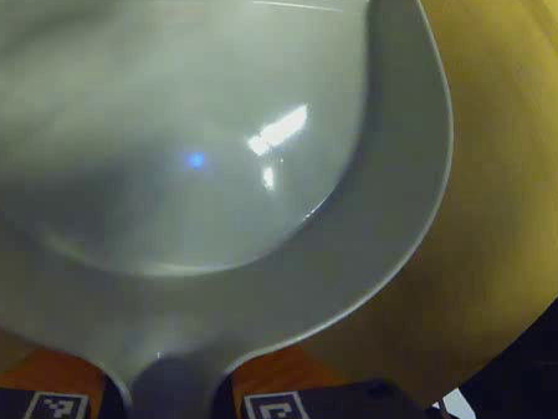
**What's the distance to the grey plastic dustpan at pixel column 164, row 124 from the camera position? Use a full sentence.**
Looking through the camera, the grey plastic dustpan at pixel column 164, row 124 is about 12.5 centimeters away.

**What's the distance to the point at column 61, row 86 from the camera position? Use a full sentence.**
Looking through the camera, the point at column 61, row 86 is about 11.1 centimeters away.

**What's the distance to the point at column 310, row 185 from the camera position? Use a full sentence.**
Looking through the camera, the point at column 310, row 185 is about 14.5 centimeters away.

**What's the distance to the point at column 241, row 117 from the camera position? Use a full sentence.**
Looking through the camera, the point at column 241, row 117 is about 13.3 centimeters away.

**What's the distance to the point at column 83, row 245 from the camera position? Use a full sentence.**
Looking through the camera, the point at column 83, row 245 is about 12.3 centimeters away.

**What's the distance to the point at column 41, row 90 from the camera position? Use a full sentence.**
Looking through the camera, the point at column 41, row 90 is about 10.9 centimeters away.

